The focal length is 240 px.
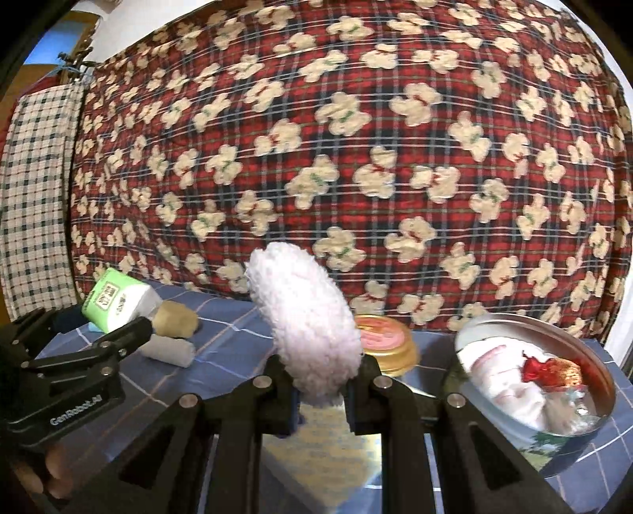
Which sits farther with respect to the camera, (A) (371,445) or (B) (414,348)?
(B) (414,348)

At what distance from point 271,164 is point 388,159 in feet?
0.573

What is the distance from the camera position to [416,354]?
0.265 m

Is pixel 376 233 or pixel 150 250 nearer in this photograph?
pixel 376 233

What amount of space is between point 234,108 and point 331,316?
408 millimetres

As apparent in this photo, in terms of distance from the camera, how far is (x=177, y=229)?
0.424 m

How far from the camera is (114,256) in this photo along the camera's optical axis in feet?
1.815

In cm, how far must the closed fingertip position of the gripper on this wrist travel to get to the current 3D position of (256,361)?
19.8

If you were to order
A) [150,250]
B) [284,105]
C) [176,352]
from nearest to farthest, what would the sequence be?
[176,352] < [284,105] < [150,250]

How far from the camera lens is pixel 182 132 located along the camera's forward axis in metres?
0.356

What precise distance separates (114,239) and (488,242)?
92.7 cm

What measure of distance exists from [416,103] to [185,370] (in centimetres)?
47.7

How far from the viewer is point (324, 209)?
1.165ft

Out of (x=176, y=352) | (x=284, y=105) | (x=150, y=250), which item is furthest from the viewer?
(x=150, y=250)

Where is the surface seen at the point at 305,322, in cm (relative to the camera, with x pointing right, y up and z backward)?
(-0.5, -1.7, -8.2)

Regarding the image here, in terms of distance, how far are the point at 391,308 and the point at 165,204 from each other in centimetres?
48.5

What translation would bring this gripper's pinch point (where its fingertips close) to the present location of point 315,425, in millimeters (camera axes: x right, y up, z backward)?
(-3, -72, -19)

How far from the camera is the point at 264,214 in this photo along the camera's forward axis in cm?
37.7

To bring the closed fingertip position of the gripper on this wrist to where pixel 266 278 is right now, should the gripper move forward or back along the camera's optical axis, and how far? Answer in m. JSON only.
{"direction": "back", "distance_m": 0.036}

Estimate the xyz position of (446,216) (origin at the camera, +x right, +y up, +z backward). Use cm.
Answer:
(19.1, 8.3, -32.2)

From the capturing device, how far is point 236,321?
0.382 meters

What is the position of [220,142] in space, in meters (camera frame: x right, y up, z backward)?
(-0.172, 0.225, -0.353)

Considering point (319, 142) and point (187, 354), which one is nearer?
point (187, 354)

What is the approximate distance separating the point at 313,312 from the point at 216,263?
0.401 metres

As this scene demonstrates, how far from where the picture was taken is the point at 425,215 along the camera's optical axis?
329mm

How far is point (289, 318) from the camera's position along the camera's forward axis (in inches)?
3.27

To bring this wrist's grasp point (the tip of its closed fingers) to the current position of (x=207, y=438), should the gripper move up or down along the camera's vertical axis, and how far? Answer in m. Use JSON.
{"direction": "down", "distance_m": 0.018}
